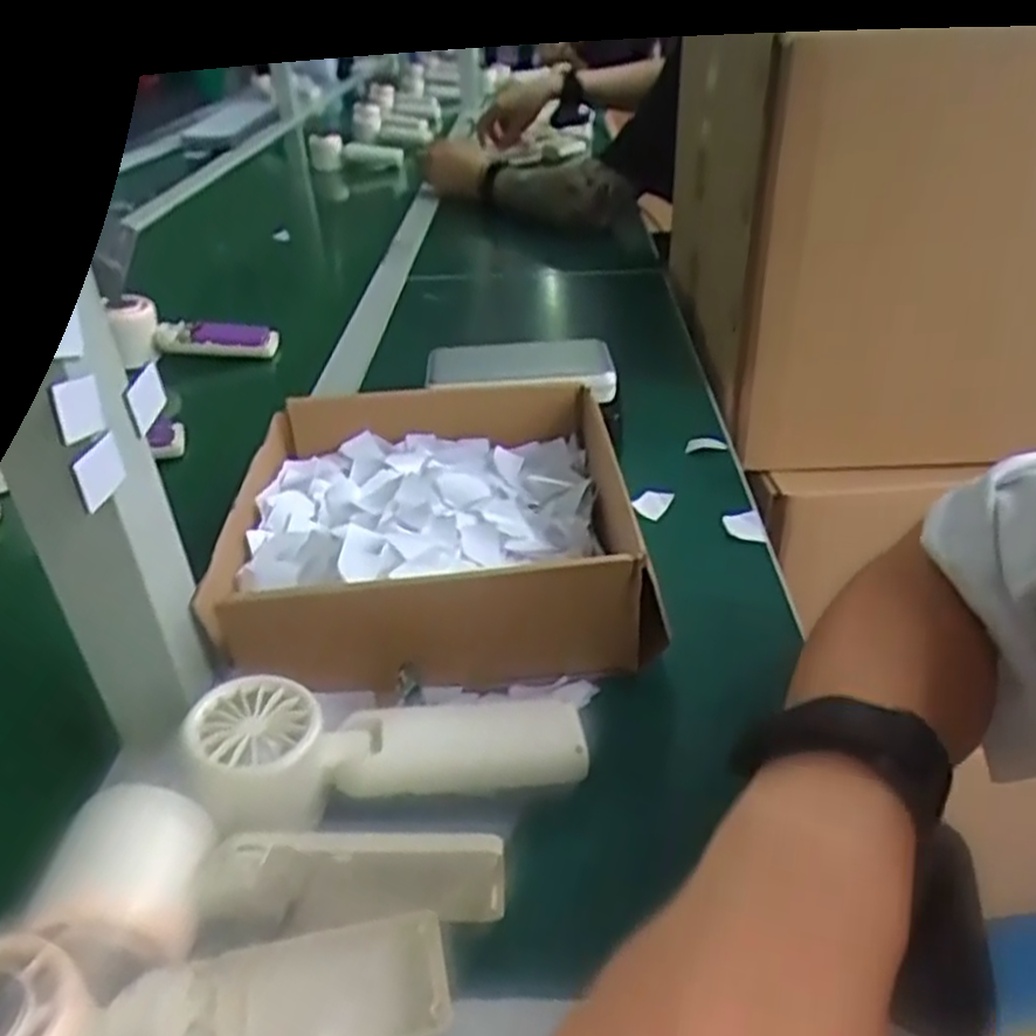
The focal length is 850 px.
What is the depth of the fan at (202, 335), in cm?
80.6
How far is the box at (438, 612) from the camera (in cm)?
49.2
